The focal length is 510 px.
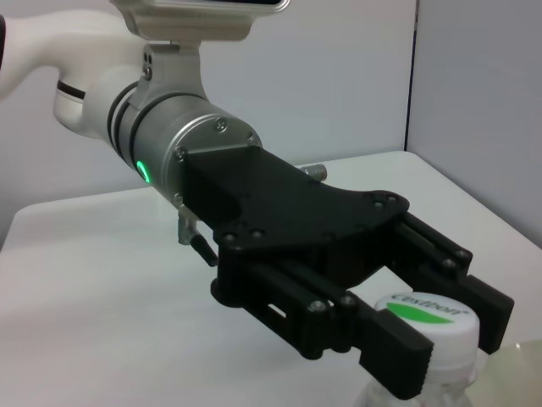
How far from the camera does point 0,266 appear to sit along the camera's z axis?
589mm

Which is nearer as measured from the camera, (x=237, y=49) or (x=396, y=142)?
(x=237, y=49)

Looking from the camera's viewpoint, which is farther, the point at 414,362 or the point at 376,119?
the point at 376,119

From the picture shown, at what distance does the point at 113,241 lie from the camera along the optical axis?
0.63 metres

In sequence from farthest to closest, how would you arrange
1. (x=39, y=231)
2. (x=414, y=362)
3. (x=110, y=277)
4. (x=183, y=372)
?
(x=39, y=231) → (x=110, y=277) → (x=183, y=372) → (x=414, y=362)

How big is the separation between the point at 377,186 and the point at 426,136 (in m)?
0.13

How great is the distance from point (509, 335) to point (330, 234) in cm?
34.9

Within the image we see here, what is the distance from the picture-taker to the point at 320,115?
30.70 inches

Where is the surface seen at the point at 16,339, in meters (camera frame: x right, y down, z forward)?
(-0.242, 0.125, 0.482)

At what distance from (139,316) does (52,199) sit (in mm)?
318

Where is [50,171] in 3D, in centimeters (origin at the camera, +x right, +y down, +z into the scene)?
(-31.3, -4.6, 71.7)

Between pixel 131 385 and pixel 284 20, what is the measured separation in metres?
0.50

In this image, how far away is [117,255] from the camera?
0.60 meters

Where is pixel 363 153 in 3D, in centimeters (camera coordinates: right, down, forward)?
(14.2, -8.3, 83.3)

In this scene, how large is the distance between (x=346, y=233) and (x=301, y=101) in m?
0.59

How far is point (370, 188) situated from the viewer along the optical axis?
2.388ft

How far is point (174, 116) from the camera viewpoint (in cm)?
26.0

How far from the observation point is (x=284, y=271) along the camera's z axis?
16.6 centimetres

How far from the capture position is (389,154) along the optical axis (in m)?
0.83

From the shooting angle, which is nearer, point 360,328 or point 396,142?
point 360,328

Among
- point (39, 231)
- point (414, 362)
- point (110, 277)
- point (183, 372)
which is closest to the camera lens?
point (414, 362)

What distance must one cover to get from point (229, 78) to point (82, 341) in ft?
1.32

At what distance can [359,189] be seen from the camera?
72.7cm
